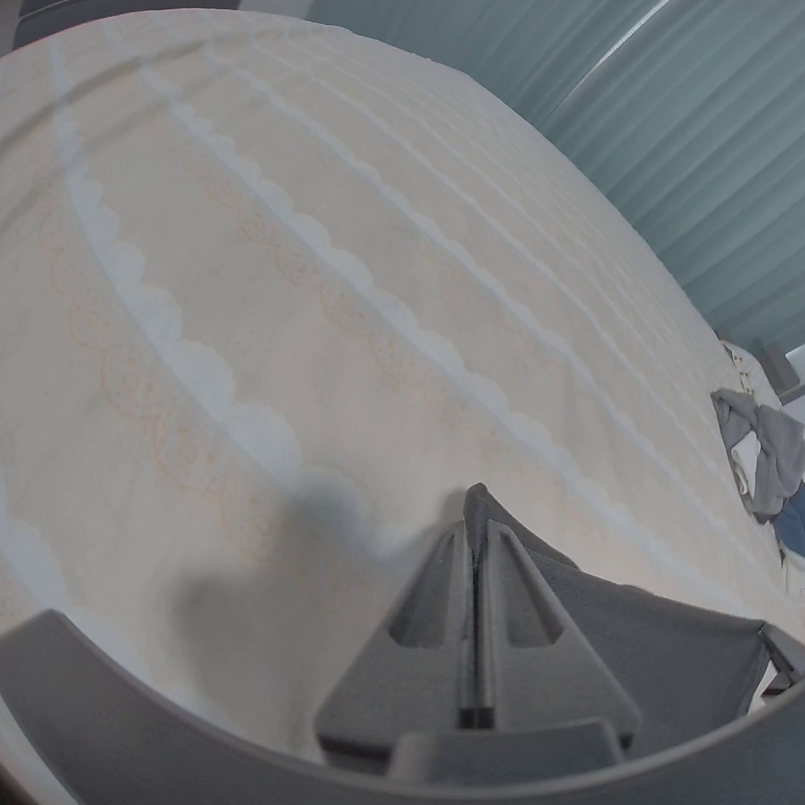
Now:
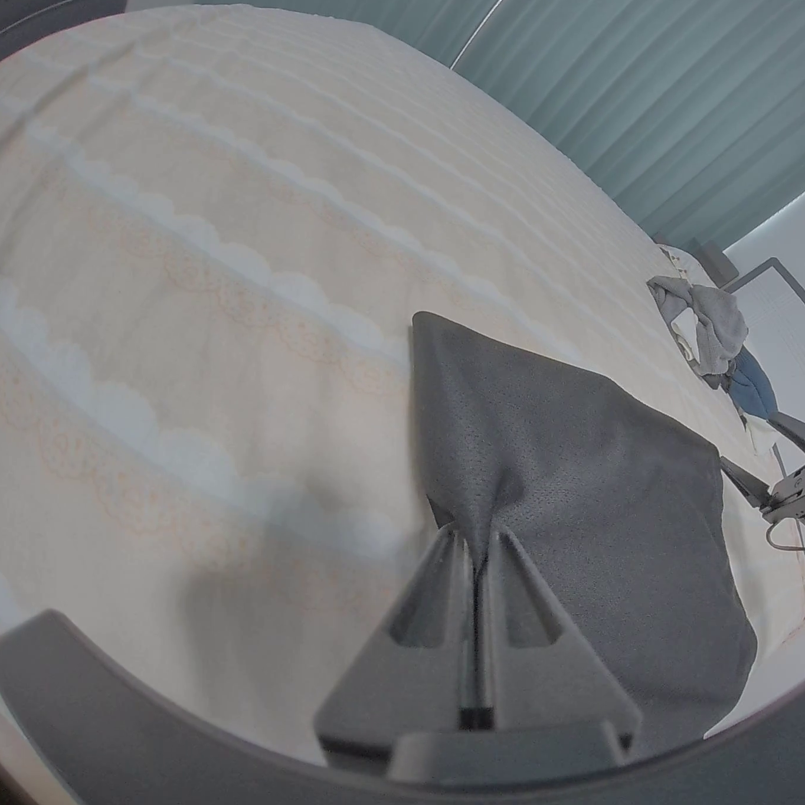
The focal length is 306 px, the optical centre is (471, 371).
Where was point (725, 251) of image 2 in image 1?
[787, 355]
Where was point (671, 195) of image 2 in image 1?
[742, 290]
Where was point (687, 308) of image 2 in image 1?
[751, 432]
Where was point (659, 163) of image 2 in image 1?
[734, 254]
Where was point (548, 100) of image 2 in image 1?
[631, 176]
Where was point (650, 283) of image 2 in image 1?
[715, 396]
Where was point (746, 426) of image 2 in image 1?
[783, 563]
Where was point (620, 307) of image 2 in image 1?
[684, 437]
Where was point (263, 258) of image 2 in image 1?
[229, 376]
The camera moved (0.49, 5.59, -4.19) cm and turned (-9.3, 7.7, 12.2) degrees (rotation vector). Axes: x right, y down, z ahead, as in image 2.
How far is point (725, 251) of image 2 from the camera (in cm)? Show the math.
Match in image 1: (787, 355)
Lens distortion: too large to triangulate
Depth ≈ 139.4 cm
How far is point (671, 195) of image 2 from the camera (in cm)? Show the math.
Match in image 1: (742, 290)
Lens distortion: too large to triangulate
Depth ≈ 126.8 cm
